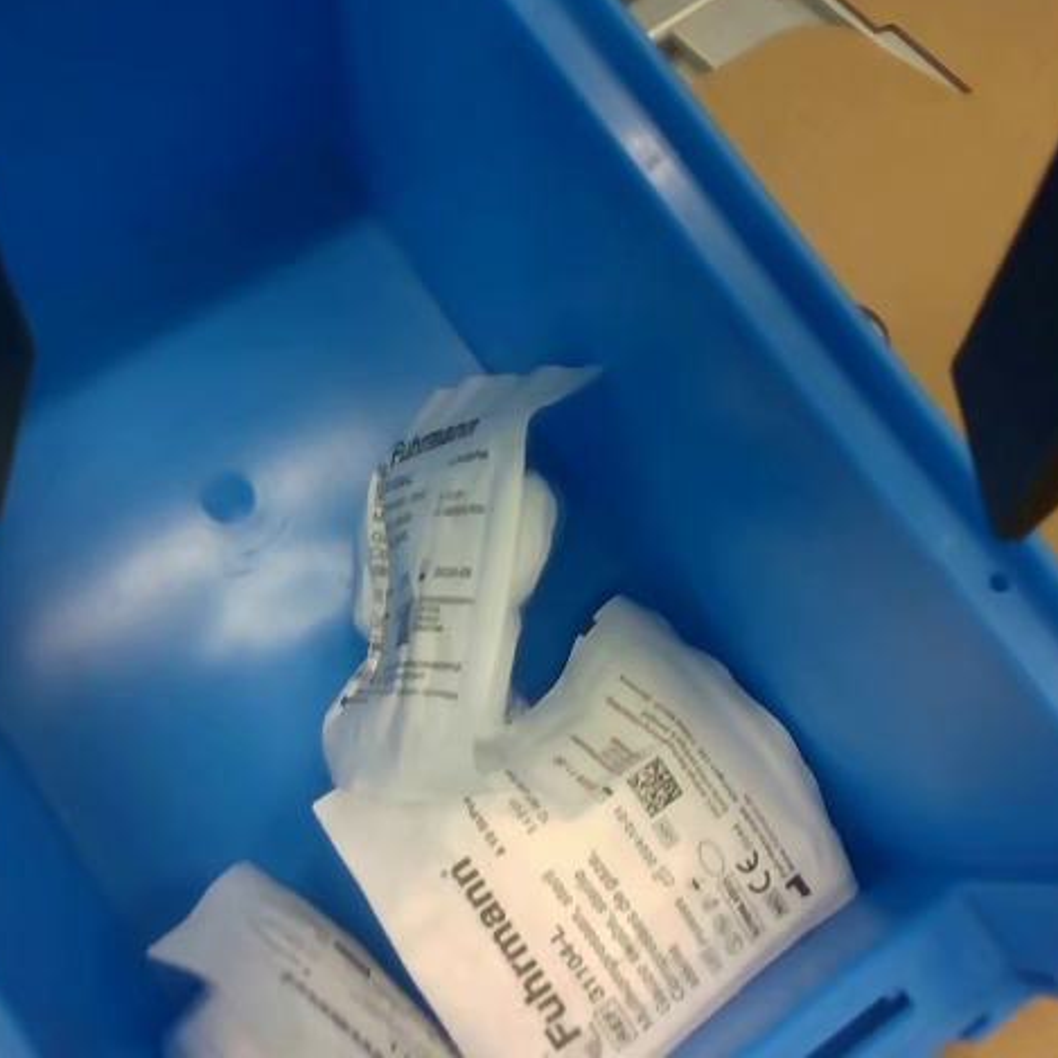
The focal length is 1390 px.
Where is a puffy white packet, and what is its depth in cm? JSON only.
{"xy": [571, 910], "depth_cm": 24.1}
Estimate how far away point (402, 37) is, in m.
0.246
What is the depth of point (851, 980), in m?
0.222
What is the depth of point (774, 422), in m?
0.199
